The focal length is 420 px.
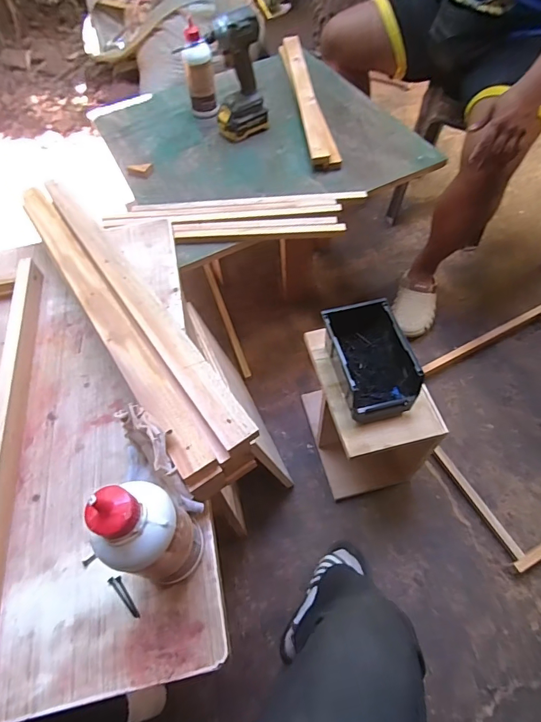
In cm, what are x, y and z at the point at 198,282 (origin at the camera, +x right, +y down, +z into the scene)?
(-25.0, -27.2, 144.2)

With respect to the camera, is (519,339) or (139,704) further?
(519,339)

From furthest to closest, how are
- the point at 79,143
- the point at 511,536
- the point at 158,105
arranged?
1. the point at 79,143
2. the point at 158,105
3. the point at 511,536

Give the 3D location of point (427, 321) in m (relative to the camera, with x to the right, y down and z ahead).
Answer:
(0.476, -0.120, 1.264)

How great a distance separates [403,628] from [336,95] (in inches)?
48.37

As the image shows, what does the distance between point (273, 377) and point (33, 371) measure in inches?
28.52

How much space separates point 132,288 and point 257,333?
2.415ft

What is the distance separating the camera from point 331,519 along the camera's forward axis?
1008mm

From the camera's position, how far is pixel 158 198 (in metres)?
0.97

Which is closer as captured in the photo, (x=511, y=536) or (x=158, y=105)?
(x=511, y=536)

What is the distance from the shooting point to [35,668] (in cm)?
41.3

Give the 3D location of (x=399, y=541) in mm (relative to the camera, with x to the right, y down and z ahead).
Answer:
(298, 419, 969)

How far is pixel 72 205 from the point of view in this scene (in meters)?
0.69

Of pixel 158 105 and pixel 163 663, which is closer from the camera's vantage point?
pixel 163 663

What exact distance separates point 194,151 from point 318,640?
3.493ft

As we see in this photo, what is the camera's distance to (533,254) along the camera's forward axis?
1454 millimetres

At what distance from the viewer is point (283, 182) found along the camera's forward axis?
956 mm

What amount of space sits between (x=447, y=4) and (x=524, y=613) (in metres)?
1.48

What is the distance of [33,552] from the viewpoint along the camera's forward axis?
47.5cm

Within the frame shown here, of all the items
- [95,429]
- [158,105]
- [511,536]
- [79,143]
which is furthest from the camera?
[79,143]

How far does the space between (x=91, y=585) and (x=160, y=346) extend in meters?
0.28

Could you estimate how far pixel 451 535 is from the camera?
975mm

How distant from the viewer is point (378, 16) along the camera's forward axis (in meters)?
1.20
